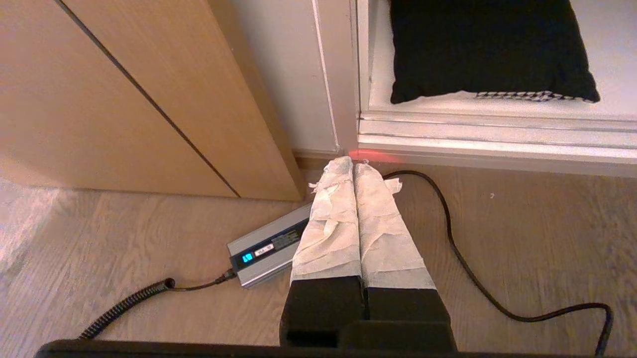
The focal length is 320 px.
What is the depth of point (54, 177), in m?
0.803
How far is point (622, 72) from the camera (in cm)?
74.6
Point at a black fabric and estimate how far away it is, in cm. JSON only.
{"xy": [487, 46], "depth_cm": 71.7}
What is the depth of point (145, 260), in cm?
78.7
